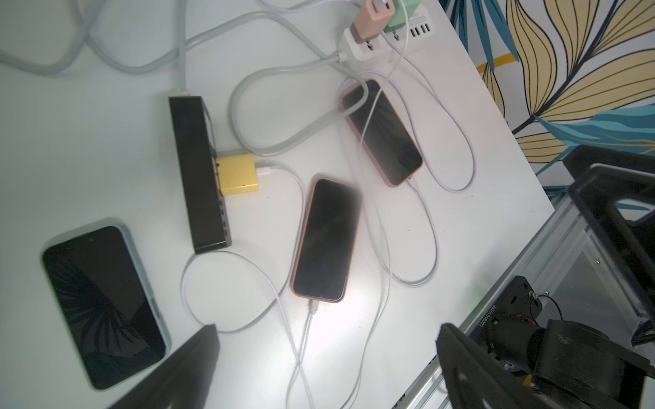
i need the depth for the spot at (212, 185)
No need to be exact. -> About 0.24 meters
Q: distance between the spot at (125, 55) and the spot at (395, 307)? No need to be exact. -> About 0.46 meters
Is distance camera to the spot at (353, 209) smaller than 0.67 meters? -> Yes
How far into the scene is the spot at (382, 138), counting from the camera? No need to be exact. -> About 0.34 meters
